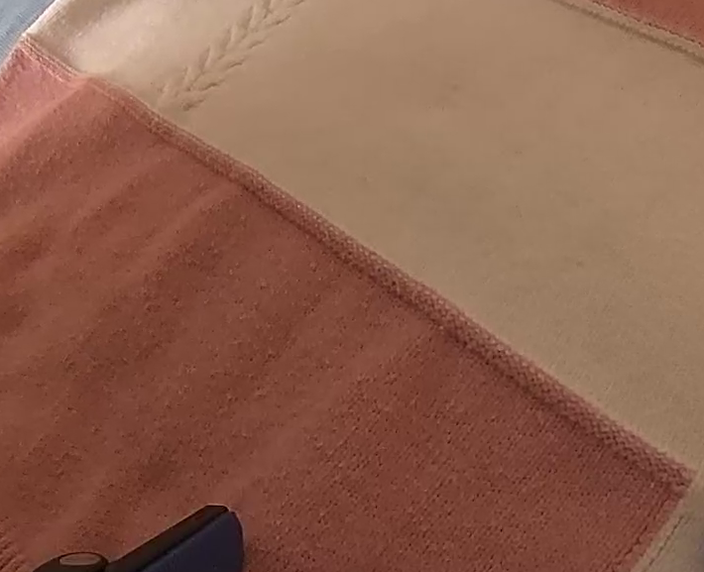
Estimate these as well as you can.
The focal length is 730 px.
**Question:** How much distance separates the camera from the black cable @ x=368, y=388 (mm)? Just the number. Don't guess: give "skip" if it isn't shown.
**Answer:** skip

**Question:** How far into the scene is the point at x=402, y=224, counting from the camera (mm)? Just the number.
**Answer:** 193

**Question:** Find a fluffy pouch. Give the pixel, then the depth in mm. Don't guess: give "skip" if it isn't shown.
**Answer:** skip

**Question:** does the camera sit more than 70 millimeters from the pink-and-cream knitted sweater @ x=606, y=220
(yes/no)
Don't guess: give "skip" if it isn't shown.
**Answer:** Yes.

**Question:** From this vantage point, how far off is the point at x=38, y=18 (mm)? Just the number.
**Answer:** 322

